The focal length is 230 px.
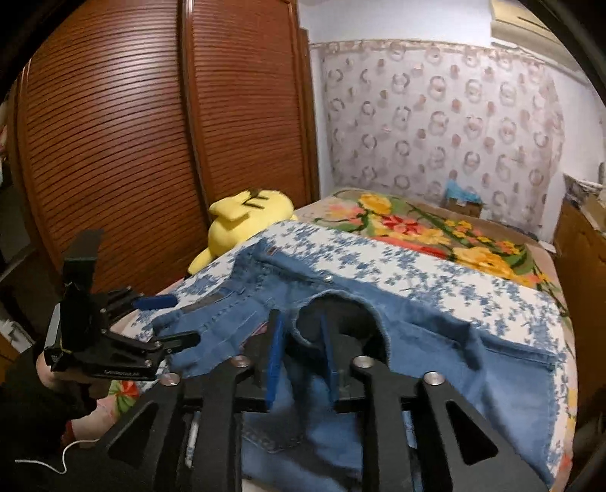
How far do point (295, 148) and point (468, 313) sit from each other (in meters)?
1.123

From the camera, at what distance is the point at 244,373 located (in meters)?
0.075

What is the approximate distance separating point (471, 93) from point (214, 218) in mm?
1907

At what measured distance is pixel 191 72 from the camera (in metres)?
0.589

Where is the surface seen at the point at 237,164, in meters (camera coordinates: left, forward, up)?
(0.271, 0.911, 0.361)

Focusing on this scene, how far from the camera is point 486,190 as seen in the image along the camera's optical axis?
1.400m

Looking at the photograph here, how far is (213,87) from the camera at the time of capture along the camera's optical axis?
2.258 feet

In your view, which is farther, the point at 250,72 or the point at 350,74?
the point at 350,74

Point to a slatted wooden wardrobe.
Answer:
[133, 151]

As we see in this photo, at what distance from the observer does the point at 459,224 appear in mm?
1058

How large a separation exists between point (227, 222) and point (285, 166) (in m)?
0.567

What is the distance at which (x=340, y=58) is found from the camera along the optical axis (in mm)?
1509

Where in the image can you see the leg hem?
(341, 303)

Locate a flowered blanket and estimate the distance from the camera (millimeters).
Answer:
(417, 231), 1009 millimeters

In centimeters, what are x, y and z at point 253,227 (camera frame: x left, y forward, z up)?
(15.9, 76.0, 8.1)

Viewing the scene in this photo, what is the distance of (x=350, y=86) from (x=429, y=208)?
4.119 ft

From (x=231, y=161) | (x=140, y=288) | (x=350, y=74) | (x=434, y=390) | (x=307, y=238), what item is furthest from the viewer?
(x=350, y=74)

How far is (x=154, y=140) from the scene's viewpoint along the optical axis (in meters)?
0.615

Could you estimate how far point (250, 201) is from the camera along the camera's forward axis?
868 mm

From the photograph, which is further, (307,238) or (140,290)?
(140,290)
